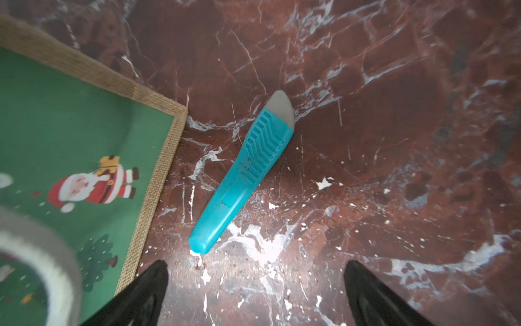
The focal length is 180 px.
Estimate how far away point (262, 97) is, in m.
0.170
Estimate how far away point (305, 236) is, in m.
0.167
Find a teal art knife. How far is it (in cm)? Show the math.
Position in the image: (270, 132)
Edge pixels: (198, 253), (289, 101)
Size in the image = sqrt((289 - 198)**2 + (253 - 101)**2) = 177 px
Real size ~ 15.3 cm
Distance from the camera = focal length * real size / size in the image = 180 * 15.3 / 177 = 15.6 cm
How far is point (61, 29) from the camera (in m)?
0.201
